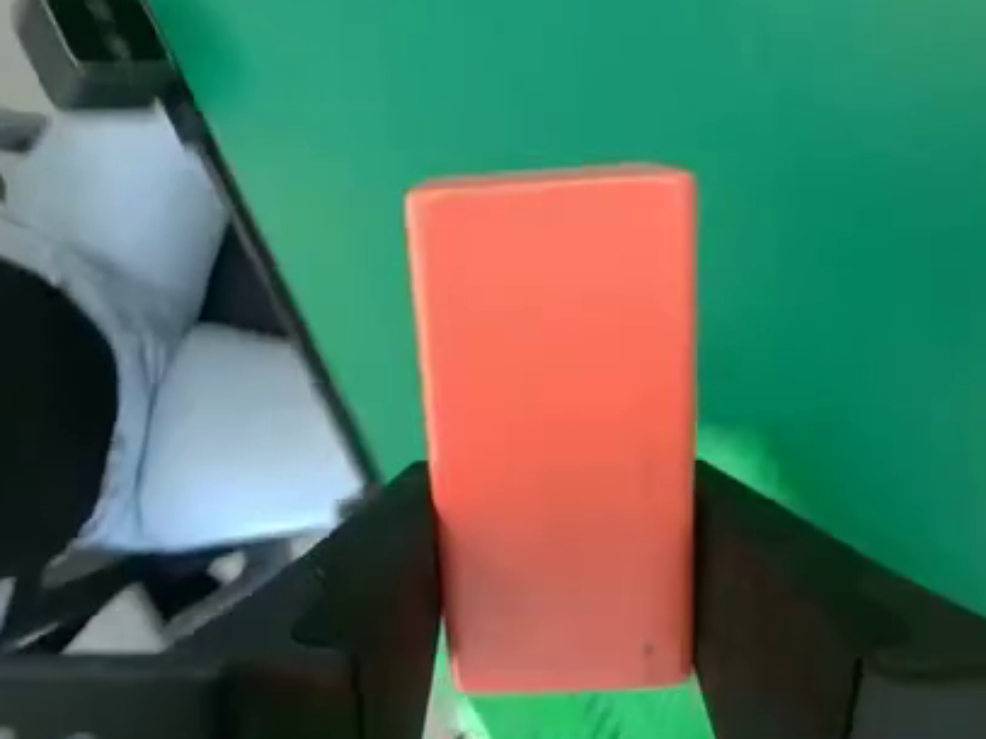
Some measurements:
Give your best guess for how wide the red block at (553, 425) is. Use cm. My estimate is 2.9 cm.
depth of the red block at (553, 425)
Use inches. Its depth is about 3.4 in.
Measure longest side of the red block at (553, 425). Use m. Best guess, 0.059 m.
